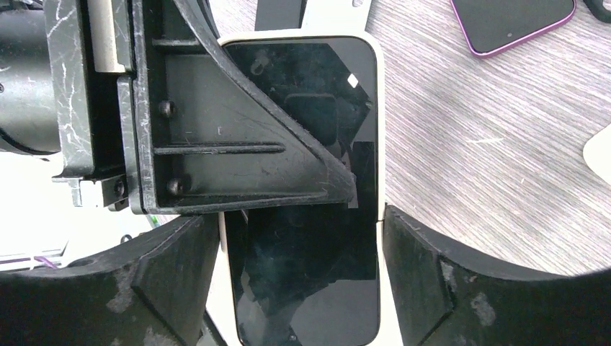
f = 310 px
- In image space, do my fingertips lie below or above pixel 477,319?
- Above
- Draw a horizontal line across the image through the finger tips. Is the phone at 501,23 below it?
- No
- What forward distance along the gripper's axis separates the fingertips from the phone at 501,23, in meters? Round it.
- About 0.17 meters
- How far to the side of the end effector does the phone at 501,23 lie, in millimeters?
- Right: 160 millimeters
